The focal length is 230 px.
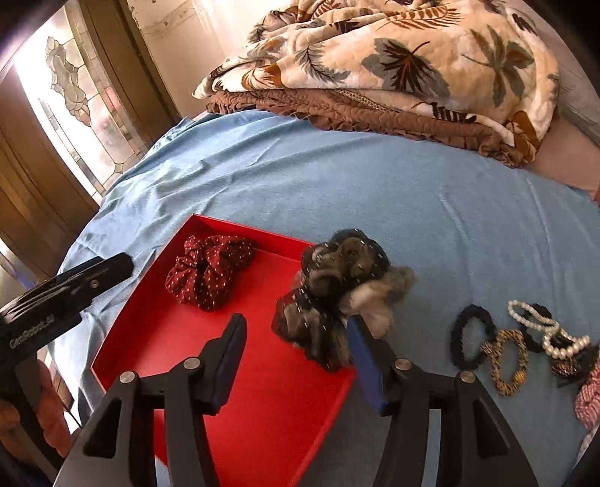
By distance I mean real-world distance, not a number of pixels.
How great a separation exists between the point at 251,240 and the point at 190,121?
61.0 cm

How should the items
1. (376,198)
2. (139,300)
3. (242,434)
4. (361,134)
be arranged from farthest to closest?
1. (361,134)
2. (376,198)
3. (139,300)
4. (242,434)

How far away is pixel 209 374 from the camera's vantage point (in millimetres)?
68

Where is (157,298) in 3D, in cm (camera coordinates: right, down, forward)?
(-16.4, 4.7, 23.3)

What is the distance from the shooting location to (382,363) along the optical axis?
0.07 metres

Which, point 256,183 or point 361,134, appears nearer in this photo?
point 256,183

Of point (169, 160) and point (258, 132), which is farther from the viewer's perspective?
point (169, 160)

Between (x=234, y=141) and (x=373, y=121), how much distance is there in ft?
0.93

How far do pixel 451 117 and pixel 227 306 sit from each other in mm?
446

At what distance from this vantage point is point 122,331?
7.74 inches

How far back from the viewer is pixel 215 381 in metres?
0.07

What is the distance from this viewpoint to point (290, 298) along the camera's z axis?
6.44 inches

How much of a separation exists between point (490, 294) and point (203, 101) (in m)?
1.21

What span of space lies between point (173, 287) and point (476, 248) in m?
0.33

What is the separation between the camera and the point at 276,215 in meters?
0.28

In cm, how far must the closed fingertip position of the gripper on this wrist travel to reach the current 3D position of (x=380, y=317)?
5.0

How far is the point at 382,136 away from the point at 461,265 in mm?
279

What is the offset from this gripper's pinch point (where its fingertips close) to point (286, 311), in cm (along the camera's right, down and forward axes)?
(-0.8, 0.2, 3.1)

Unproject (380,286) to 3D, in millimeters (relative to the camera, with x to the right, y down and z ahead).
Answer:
(52, 17, 134)

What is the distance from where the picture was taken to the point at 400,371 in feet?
0.22

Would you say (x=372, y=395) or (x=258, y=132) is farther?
(x=258, y=132)

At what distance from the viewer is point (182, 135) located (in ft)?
1.57

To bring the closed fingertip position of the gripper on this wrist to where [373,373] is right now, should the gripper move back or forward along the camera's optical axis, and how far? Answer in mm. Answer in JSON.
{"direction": "back", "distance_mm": 56}

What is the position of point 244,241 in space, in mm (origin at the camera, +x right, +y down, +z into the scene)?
(-55, -18, 237)

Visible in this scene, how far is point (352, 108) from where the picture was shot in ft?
1.16

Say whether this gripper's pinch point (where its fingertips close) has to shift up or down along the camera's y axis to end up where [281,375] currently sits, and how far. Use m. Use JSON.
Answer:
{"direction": "down", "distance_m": 0.059}

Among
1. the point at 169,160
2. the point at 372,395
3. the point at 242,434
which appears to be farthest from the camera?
the point at 169,160
